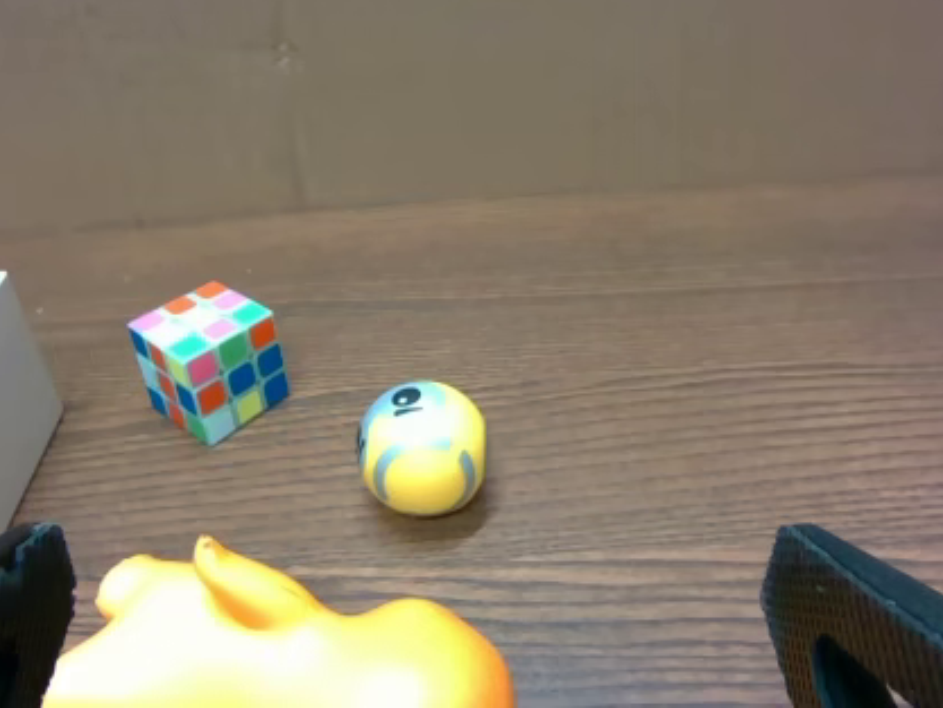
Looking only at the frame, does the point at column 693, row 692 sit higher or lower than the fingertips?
The point at column 693, row 692 is lower in the frame.
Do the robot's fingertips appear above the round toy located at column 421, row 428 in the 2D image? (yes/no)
No.
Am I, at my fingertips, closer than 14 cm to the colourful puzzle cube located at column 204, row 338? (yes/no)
no
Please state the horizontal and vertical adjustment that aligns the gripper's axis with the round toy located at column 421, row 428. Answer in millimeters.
Move 5 mm right and 103 mm down.
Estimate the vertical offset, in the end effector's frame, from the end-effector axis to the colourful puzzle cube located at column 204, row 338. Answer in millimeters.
You'd move 100 mm down.
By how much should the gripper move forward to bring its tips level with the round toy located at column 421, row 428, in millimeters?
181 mm ahead.
